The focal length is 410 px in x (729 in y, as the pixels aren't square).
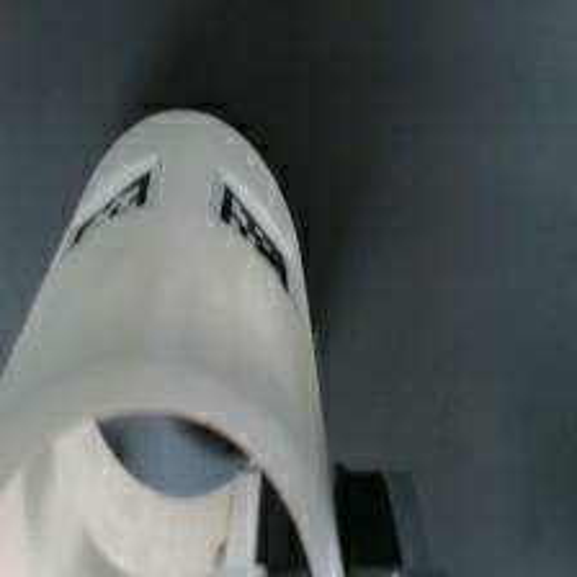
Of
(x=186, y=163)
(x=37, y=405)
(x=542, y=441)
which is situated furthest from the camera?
(x=542, y=441)

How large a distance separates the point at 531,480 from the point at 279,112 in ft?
0.436

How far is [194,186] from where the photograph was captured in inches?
3.86

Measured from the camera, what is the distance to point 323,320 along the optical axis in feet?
0.535

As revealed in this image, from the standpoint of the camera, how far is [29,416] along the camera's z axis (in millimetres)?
67

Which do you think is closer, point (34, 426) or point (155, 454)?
point (34, 426)

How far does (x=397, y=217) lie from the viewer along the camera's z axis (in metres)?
0.156

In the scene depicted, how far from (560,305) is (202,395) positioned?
5.83 inches

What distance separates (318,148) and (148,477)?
0.101 metres

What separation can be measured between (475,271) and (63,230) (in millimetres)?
163

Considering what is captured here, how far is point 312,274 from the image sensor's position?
0.161m

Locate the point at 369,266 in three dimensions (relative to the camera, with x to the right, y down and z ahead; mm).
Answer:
(30, -4, 159)

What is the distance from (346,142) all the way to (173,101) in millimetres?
66

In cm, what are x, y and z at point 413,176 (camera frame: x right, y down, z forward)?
(4.6, -2.3, 15.3)

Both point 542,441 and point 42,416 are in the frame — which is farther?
point 542,441

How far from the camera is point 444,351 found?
163 millimetres

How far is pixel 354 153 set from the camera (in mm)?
153

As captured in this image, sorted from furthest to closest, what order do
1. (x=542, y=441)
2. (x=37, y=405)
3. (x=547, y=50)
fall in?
(x=542, y=441)
(x=547, y=50)
(x=37, y=405)

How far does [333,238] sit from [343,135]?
22mm

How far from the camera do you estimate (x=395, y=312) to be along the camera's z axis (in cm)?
16.1

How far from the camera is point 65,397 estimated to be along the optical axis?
0.220 feet

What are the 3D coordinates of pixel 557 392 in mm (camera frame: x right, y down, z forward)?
(106, 24, 162)

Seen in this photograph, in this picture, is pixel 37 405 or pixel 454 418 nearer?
pixel 37 405
